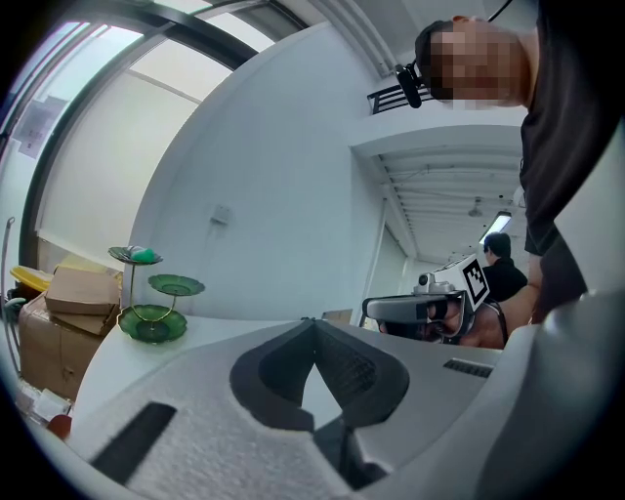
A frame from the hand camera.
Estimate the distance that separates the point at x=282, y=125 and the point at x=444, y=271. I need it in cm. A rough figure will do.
113 cm or so.

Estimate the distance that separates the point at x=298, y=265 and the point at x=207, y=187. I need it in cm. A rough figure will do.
75 cm or so.

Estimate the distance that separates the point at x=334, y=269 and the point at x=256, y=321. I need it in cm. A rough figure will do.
86 cm or so.

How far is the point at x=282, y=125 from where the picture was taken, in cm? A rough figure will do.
That's 80 cm.

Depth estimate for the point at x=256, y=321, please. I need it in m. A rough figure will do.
The camera is 0.74 m from the point at x=256, y=321.

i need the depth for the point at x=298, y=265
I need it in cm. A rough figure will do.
Estimated at 107 cm.

